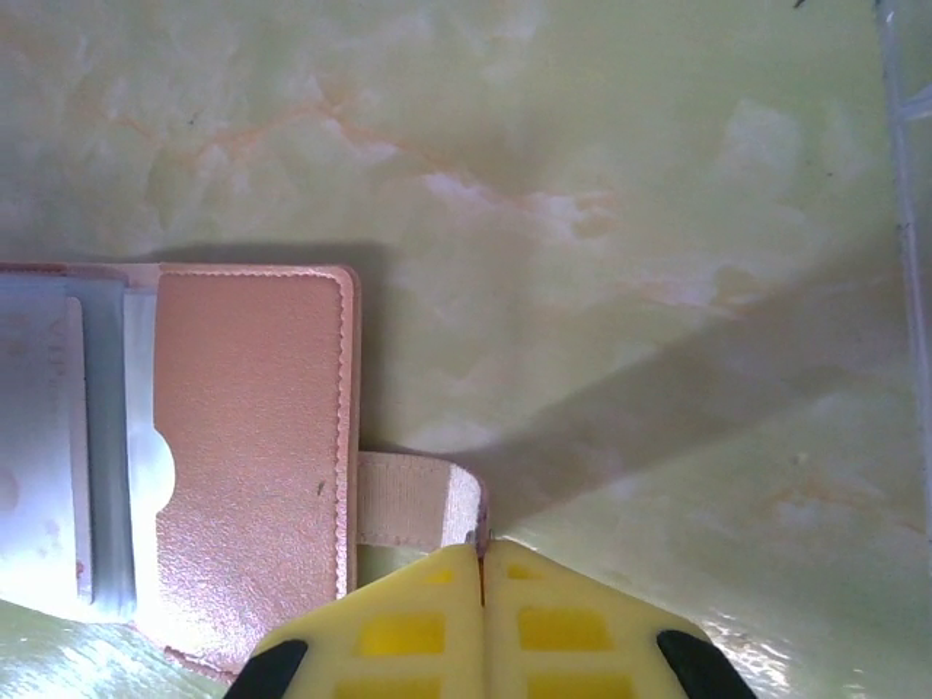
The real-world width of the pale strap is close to 2 cm.
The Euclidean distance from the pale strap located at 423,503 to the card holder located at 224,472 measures 5 cm.
